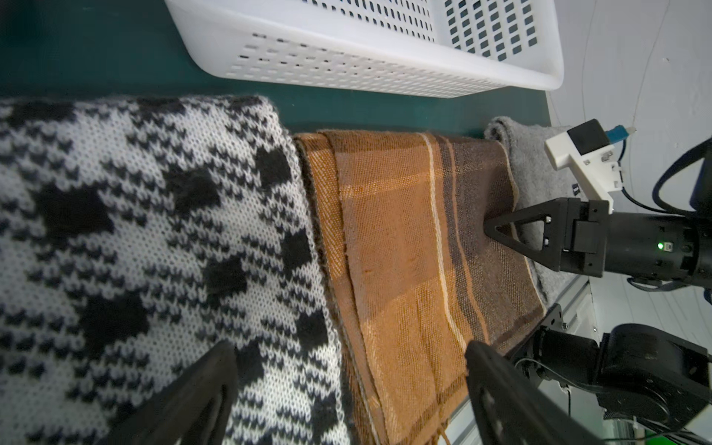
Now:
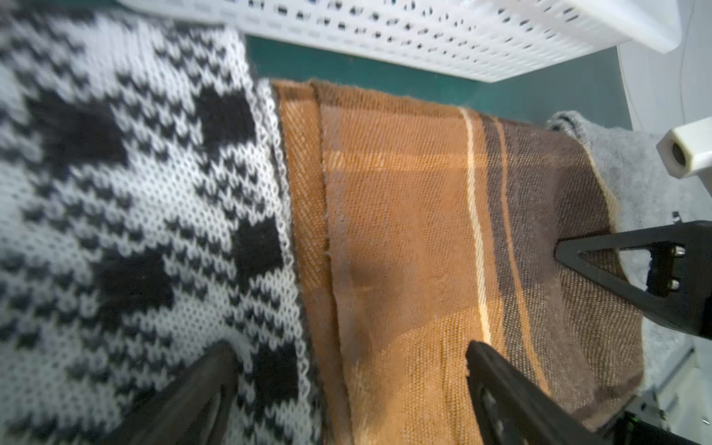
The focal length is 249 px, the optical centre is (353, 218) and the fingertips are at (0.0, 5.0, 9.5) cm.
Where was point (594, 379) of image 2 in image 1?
[515, 313]
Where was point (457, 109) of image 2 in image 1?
[421, 138]
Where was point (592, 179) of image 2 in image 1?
[506, 176]
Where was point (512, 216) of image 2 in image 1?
[459, 210]
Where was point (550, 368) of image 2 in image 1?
[485, 309]
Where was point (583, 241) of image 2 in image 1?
[496, 220]
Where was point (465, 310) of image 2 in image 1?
[431, 279]
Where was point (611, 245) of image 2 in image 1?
[511, 220]
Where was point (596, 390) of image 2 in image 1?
[516, 320]
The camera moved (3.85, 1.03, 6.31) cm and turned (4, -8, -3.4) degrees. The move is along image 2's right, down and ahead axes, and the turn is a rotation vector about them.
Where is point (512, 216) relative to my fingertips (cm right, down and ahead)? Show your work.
In image 1: (459, 210)
Lens distortion: small, but non-square pixels can throw off triangulation
Depth ~ 17.5 cm
Right of the camera = (x - centre x) * depth / focal length = (512 - 353) * 17.5 / 249 = 11.2 cm
Down from the camera = (y - centre y) * depth / focal length = (216 - 218) * 17.5 / 249 = -0.1 cm
Offset = (right, down, depth) - fingertips = (11.2, -0.1, 17.5) - (0.0, 5.0, 9.5) = (11.2, -5.1, 8.0) cm
Between the fingers? no
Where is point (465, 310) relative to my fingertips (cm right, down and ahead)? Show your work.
In image 1: (431, 279)
Lens distortion: small
With the camera's turn undone = (431, 279) rotated by (-4, 8, 3.4) degrees = (469, 308)
Shift in x = 469 - 465 = 4 px, too small to triangulate
Depth ~ 15.1 cm
Right of the camera ~ 6.8 cm
Down from the camera ~ 5.2 cm
Offset = (right, down, depth) - fingertips = (6.8, 5.2, 15.1) - (0.0, 5.0, 9.5) = (6.8, 0.2, 5.6) cm
Between the fingers? no
